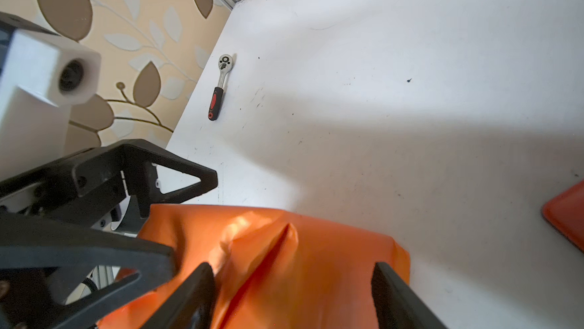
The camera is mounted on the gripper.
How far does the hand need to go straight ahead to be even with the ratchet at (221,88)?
Looks like 40.9 cm.
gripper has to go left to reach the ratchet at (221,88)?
yes
